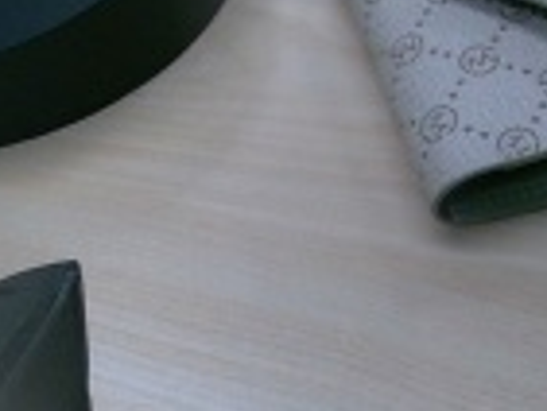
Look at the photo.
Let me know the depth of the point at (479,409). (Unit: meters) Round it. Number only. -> 0.16
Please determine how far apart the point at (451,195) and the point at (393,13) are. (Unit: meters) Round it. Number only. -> 0.05
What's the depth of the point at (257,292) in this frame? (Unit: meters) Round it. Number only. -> 0.19
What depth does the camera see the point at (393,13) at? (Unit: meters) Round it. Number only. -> 0.21
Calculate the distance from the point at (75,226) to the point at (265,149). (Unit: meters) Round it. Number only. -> 0.05
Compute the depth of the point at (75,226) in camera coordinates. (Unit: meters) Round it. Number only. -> 0.21
